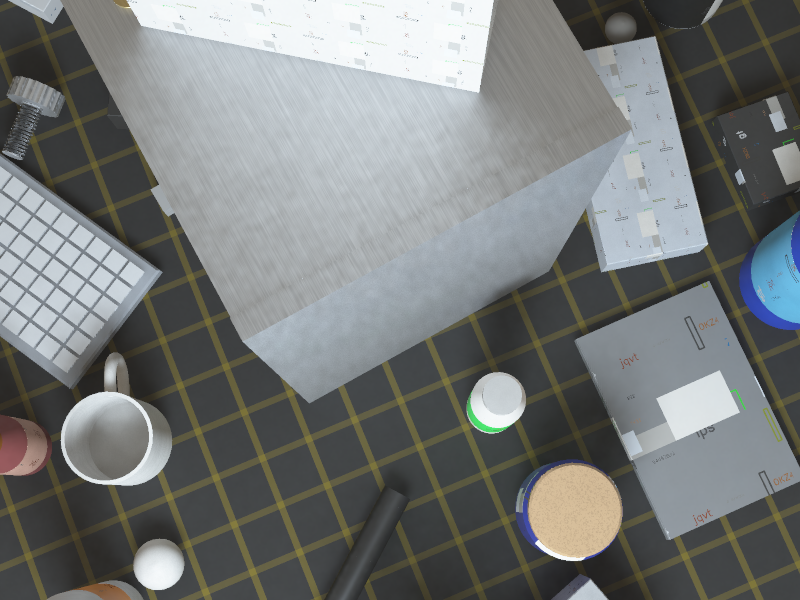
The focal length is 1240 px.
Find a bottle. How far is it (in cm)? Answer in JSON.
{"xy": [496, 402], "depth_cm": 95.6}
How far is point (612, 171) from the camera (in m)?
1.091
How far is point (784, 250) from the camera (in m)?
0.976
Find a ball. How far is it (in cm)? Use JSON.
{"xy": [620, 28], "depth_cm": 112.2}
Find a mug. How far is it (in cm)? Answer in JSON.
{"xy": [116, 433], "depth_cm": 109.3}
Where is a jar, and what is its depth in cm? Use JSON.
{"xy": [569, 509], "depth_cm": 98.2}
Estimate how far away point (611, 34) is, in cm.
112.8
